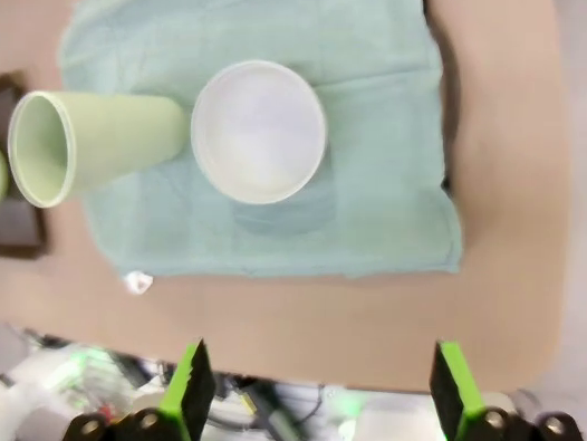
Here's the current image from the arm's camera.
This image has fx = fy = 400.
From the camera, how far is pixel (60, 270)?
54.8 centimeters
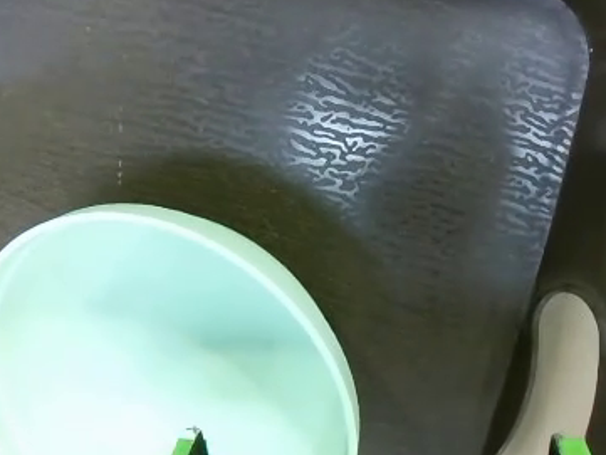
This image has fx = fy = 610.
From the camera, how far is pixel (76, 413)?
17.6 centimeters
